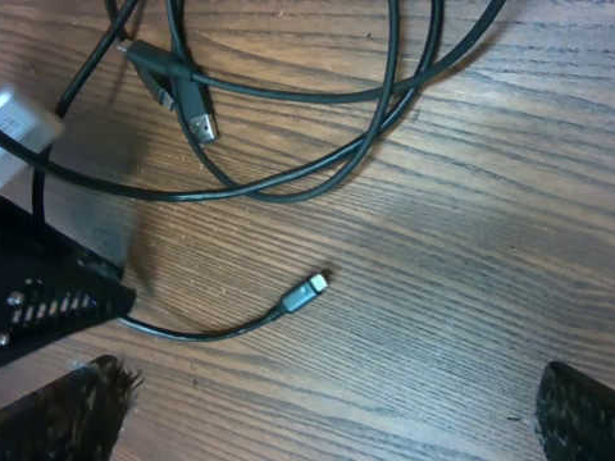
From the hand's current position, the joined connector near (306,292) is to the left.
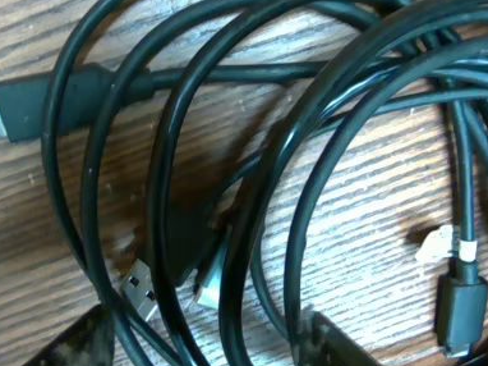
From the hand's current position, the smaller plug near (463,297) is to the right.
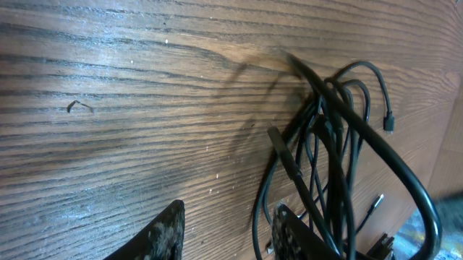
From the hand's current position, the black plug near (388,123) is to the right.
